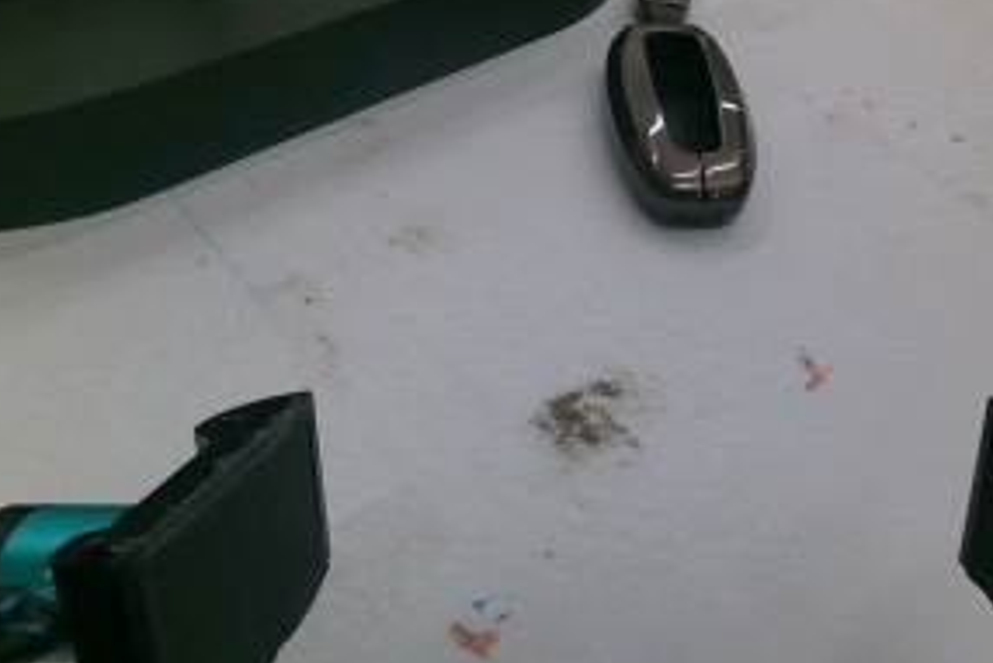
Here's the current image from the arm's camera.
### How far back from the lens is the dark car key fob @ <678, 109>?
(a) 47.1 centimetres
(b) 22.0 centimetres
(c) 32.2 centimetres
(b)

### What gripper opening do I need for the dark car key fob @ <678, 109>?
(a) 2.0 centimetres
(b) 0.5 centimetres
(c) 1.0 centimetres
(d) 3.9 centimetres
(d)

